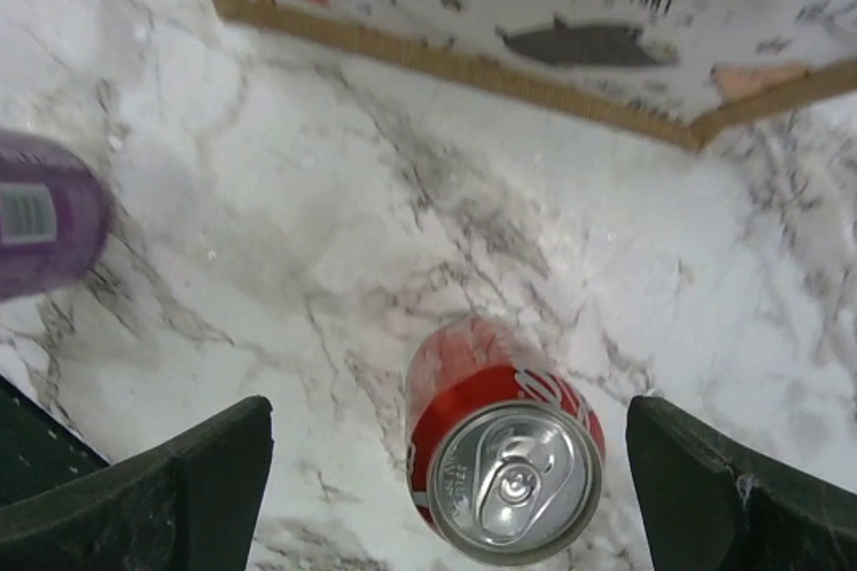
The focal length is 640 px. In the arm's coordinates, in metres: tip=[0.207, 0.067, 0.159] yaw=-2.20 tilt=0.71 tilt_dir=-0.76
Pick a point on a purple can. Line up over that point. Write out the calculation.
Purple can: at (34, 203)
Where the gripper would land: (424, 312)
Error right in the image ≈ -0.133 m
Error up in the image ≈ 0.049 m
Image right, in the arm's axes = (cos(yaw), sin(yaw)) = (cos(-2.20), sin(-2.20)) = (-0.589, -0.808)
Image up, in the arm's axes = (-sin(yaw), cos(yaw)) = (0.808, -0.589)
Move = error right × image right + error up × image up = -0.133 × (-0.589, -0.808) + 0.049 × (0.808, -0.589) = (0.118, 0.079) m
New position = tip + move = (0.207, 0.067) + (0.118, 0.079) = (0.325, 0.146) m
Length of the move = √(0.118² + 0.079²) = 0.142 m
Lined up to begin with (within 0.02 m)? 0.142 ≥ 0.02, so no
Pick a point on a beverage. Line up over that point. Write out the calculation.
Beverage: at (505, 441)
Where the gripper would land: (424, 312)
Error right in the image ≈ 0.019 m
Error up in the image ≈ -0.021 m
Image right, in the arm's axes = (cos(yaw), sin(yaw)) = (cos(-2.20), sin(-2.20)) = (-0.589, -0.808)
Image up, in the arm's axes = (-sin(yaw), cos(yaw)) = (0.808, -0.589)
Move = error right × image right + error up × image up = 0.019 × (-0.589, -0.808) + (-0.021) × (0.808, -0.589) = (-0.028, -0.003) m
New position = tip + move = (0.207, 0.067) + (-0.028, -0.003) = (0.179, 0.064) m
Length of the move = √((-0.028)² + (-0.003)²) = 0.028 m
Lined up to begin with (within 0.02 m)? 0.028 ≥ 0.02, so no
